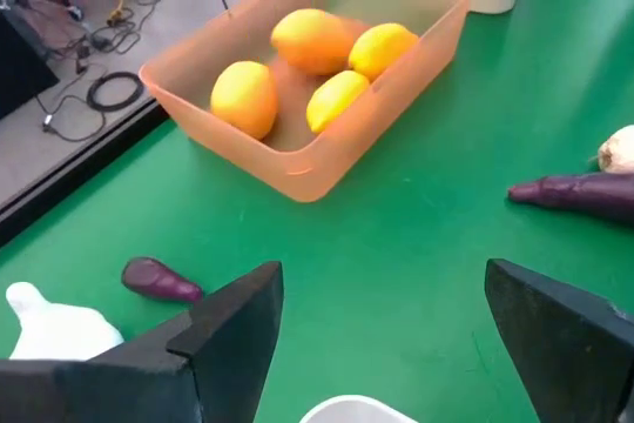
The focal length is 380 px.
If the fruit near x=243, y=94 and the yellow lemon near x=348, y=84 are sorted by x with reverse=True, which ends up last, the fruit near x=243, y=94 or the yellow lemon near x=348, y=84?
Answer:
the fruit
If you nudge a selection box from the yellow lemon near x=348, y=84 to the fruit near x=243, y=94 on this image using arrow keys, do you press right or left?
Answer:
left
